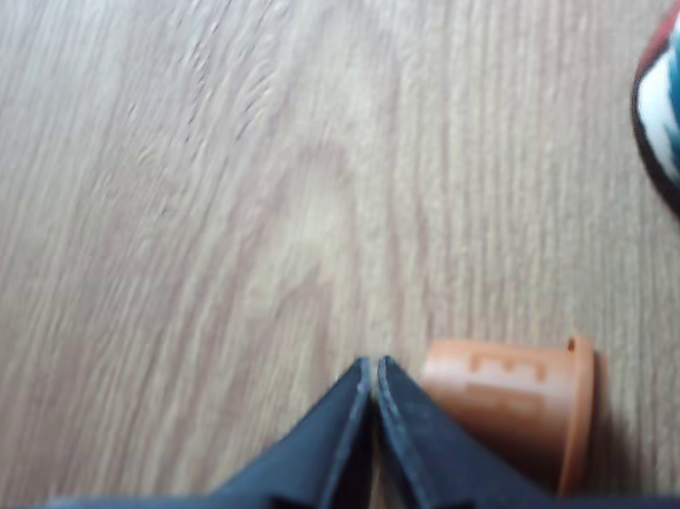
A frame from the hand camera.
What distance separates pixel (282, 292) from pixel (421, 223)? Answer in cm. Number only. 3.5
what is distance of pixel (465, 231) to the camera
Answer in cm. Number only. 14.1
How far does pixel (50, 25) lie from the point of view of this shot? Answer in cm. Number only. 14.9
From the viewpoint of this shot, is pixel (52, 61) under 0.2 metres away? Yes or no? Yes
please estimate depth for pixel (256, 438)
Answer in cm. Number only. 13.6
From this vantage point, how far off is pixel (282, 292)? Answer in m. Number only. 0.140
